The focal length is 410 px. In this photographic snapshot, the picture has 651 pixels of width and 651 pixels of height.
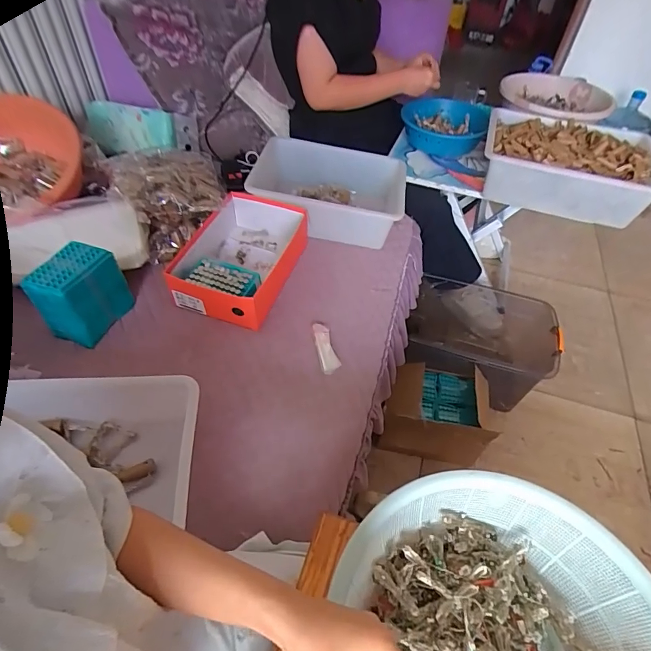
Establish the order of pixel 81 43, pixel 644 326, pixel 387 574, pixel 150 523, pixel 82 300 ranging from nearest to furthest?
1. pixel 150 523
2. pixel 387 574
3. pixel 82 300
4. pixel 81 43
5. pixel 644 326

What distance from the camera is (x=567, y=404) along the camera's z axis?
130.6 centimetres

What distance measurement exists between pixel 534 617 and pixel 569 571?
0.064 metres

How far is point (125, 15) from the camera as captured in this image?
0.946 m

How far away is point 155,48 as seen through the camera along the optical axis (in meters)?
1.004

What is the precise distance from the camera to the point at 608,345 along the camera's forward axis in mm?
1385

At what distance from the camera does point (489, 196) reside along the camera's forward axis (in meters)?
1.107

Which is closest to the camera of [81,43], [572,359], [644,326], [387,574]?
[387,574]

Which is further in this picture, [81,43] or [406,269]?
[81,43]

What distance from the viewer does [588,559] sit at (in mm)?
443

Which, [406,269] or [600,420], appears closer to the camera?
[406,269]

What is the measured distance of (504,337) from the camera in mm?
1392

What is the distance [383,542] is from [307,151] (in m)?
0.958

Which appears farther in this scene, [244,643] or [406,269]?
[406,269]

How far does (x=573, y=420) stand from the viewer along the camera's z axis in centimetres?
126.6

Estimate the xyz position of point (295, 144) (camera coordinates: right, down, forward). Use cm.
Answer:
(-7.9, -47.7, 109.1)

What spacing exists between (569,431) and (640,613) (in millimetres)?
929

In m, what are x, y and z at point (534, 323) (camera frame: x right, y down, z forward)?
(0.630, -0.006, 1.247)

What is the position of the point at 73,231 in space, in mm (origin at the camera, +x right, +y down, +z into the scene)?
(-518, -192, 850)

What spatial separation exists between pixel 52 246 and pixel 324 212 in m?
0.565

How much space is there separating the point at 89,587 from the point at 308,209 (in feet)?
2.595

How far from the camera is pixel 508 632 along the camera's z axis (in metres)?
0.425

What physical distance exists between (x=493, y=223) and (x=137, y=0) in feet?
3.612
